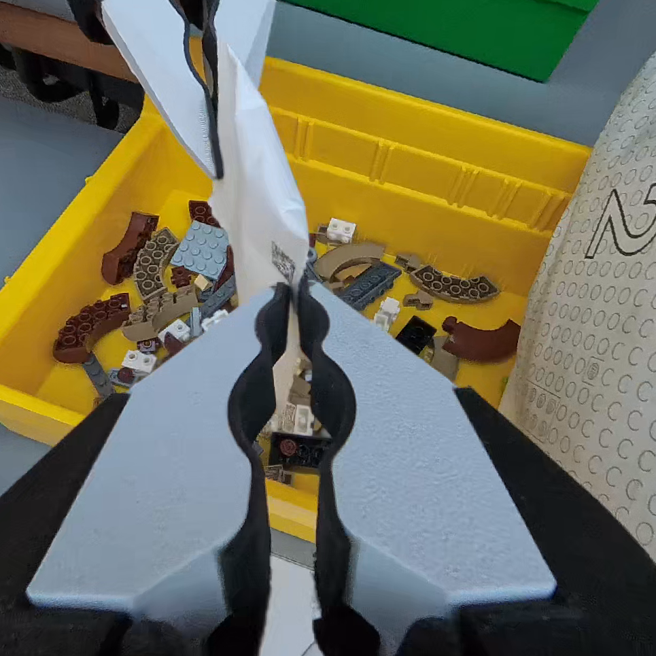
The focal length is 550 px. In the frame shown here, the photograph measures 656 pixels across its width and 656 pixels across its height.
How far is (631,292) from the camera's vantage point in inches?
7.27

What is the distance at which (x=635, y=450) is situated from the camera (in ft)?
0.531

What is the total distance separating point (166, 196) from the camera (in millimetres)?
355

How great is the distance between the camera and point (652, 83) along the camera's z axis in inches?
9.24

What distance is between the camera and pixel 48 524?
7.0 centimetres

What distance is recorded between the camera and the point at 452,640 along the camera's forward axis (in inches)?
2.34

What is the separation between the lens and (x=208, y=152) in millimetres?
190
